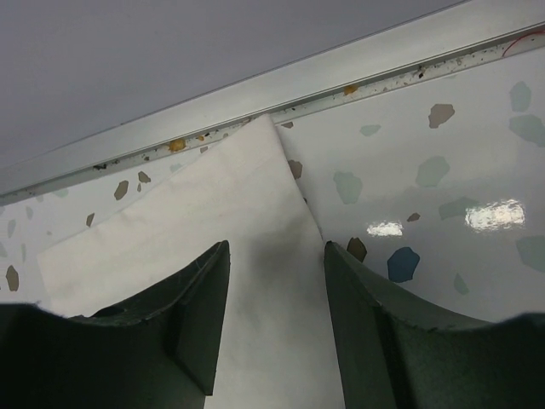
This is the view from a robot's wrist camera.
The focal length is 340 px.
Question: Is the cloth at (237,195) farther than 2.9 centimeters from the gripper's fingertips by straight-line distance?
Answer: yes

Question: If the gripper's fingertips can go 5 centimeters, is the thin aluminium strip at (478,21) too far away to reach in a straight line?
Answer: yes

